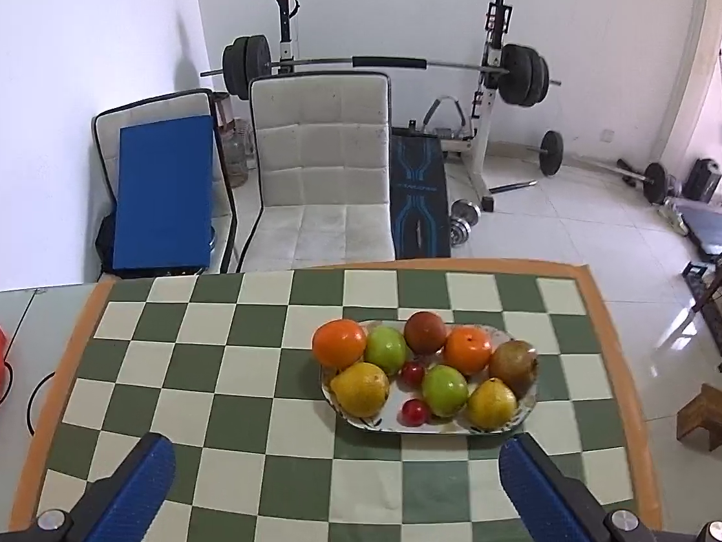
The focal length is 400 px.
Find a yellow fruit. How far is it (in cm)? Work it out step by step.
Location: (362, 387)
Endpoints: (340, 405), (386, 375)
Size in the image = √((386 - 340)² + (405 - 375)²) = 55 px
Physical size ≈ 6.1 cm
Depth = focal length · physical size / size in the image = 400 · 6.1 / 55 = 44.4 cm
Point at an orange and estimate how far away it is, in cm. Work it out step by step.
Location: (337, 343)
Endpoints: (314, 357), (364, 329)
Size in the image = √((364 - 314)² + (357 - 329)²) = 57 px
Physical size ≈ 6.6 cm
Depth = focal length · physical size / size in the image = 400 · 6.6 / 57 = 46.3 cm
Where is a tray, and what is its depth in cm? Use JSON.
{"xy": [384, 422], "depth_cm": 45.6}
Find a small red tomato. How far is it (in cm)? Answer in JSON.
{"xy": [416, 412], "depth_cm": 44.3}
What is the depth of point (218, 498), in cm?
41.7
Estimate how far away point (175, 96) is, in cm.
96.0
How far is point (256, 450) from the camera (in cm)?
45.4
